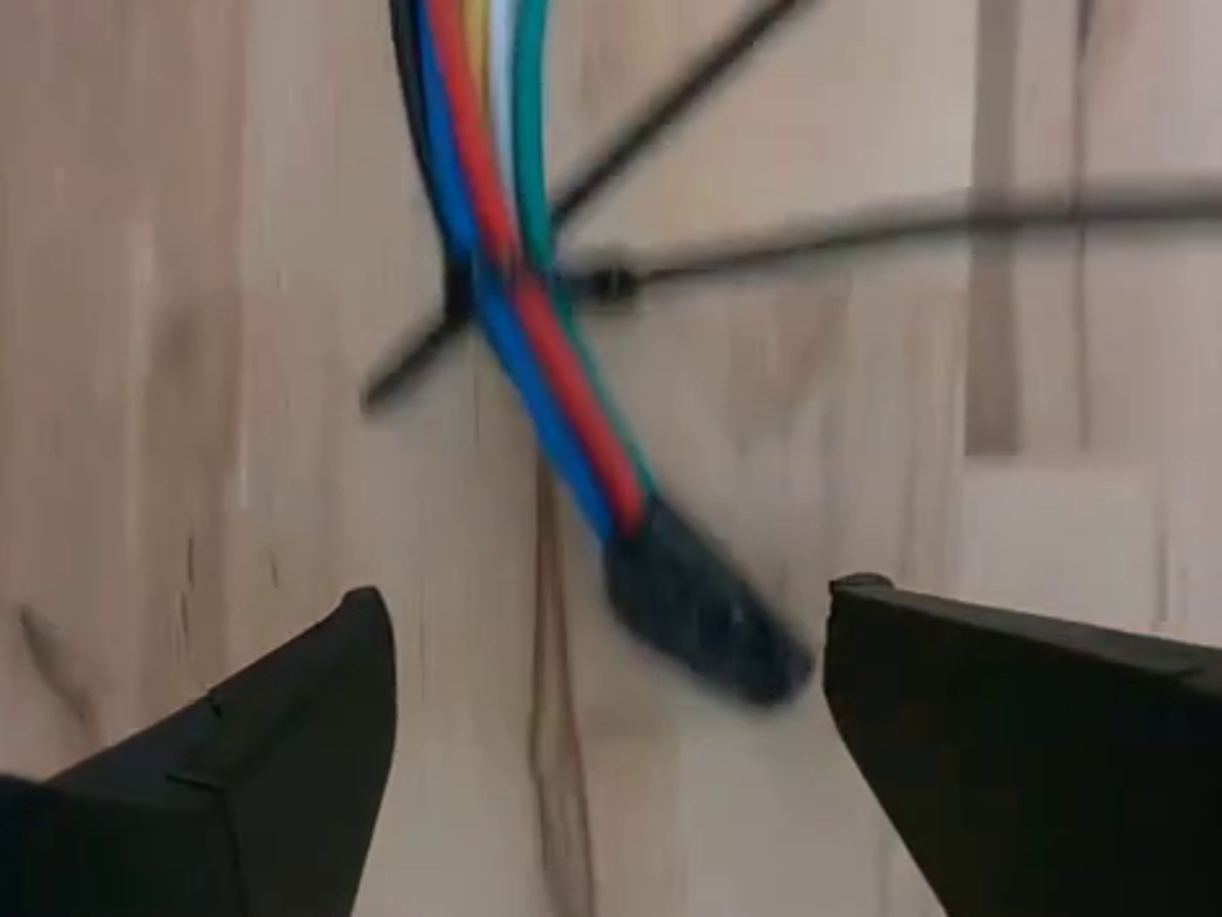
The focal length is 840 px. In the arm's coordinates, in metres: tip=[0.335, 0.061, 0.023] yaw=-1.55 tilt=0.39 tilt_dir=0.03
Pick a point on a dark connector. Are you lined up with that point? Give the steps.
Dark connector: at (695, 602)
Going straight down, the gripper lands at: (593, 588)
Offset right in the image ≈ 0.016 m
Offset up in the image ≈ -0.002 m
Image right, in the arm's axes = (cos(yaw), sin(yaw)) = (cos(-1.55), sin(-1.55)) = (0.021, -1.000)
Image up, in the arm's axes = (-sin(yaw), cos(yaw)) = (1.000, 0.021)
Move = offset right · image right + offset up · image up = 0.016 · (0.021, -1.000) + (-0.002) · (1.000, 0.021) = (-0.002, -0.016) m
Goal = tip + move = (0.335, 0.061) + (-0.002, -0.016) = (0.333, 0.045) m
Length of the move = √((-0.002)² + (-0.016)²) = 0.016 m
Lined up (within 0.02 m)? 0.016 < 0.02, so yes
